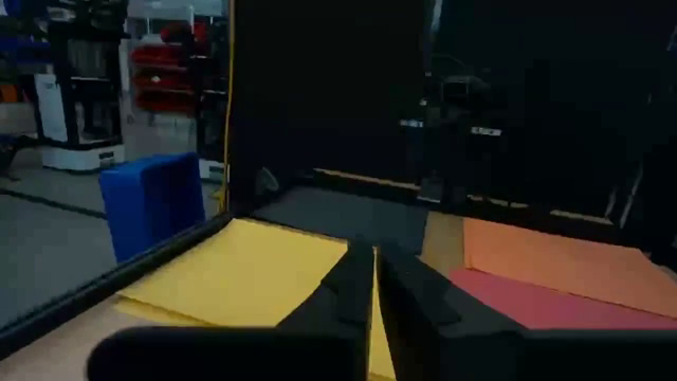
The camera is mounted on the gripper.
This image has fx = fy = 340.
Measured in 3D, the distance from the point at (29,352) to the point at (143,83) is 336 centimetres.
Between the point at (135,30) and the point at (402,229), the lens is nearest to the point at (402,229).
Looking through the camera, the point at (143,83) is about 307 centimetres away.
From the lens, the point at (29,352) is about 30 centimetres away.
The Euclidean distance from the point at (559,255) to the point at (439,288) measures 66 centimetres.
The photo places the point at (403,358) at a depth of 8 centimetres.
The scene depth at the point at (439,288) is 7 centimetres.
